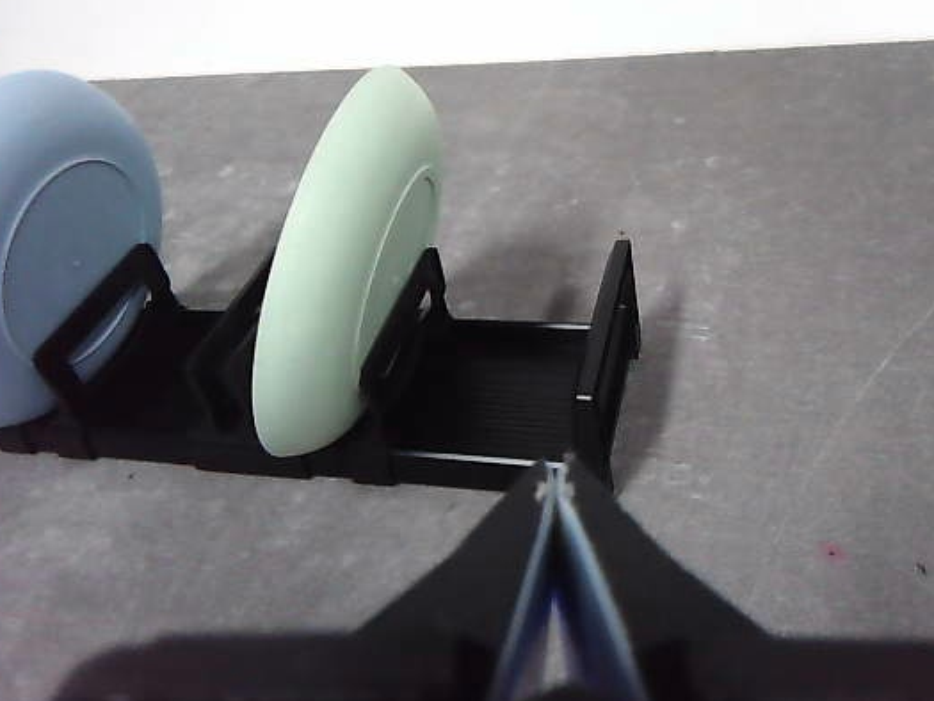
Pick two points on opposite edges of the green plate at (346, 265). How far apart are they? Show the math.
True size: about 17.8 cm
Opposite edges: (267, 448), (419, 86)
Size in the image = sqrt((419 - 267)^2 + (448 - 86)^2) = 393 px
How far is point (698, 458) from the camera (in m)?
0.409
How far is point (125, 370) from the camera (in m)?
0.502
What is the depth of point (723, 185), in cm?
58.6
